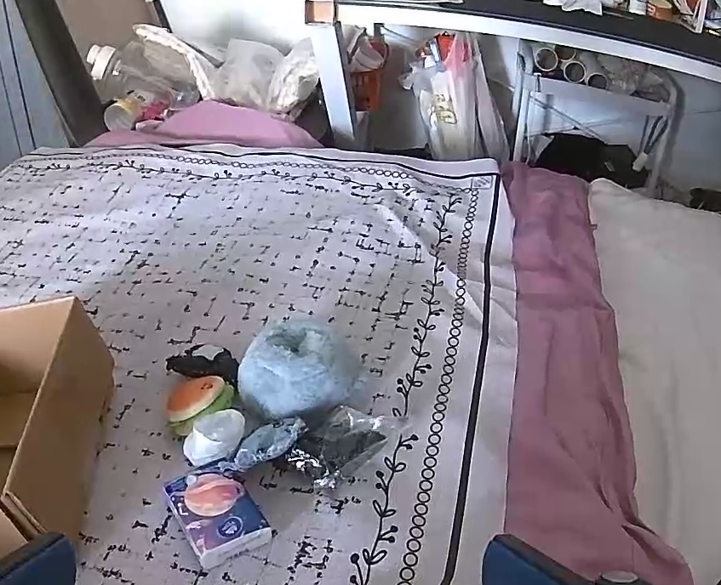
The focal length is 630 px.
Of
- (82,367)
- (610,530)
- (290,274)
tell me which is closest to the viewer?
(610,530)

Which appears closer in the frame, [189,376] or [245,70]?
[189,376]

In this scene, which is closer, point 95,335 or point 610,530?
point 610,530

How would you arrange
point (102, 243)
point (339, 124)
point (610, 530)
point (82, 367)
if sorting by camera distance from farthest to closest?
point (339, 124)
point (102, 243)
point (82, 367)
point (610, 530)

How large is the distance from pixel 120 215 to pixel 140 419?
370mm

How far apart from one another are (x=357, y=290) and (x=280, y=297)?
0.248 ft

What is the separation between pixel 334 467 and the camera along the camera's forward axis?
424 mm

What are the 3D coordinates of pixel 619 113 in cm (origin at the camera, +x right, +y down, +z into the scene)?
(54.5, -38.5, 122.2)

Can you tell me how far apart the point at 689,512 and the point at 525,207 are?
433 millimetres

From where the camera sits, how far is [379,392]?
52.0 cm

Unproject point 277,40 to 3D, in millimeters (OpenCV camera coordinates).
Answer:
(-162, -549, 1292)

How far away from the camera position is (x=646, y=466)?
1.548ft

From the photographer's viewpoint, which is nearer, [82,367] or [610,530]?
[610,530]

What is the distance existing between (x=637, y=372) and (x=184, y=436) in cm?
41.2

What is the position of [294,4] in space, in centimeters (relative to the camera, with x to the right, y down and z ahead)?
(-11.9, -60.9, 123.6)

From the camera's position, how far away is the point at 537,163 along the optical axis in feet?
4.039

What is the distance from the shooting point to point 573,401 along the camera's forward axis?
1.613 feet

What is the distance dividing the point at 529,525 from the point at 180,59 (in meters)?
0.950

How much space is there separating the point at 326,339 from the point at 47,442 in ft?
0.716

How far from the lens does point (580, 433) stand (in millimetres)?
460

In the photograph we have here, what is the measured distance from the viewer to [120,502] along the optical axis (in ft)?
1.362

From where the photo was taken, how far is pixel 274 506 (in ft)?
1.406

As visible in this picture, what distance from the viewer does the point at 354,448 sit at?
43.0 cm
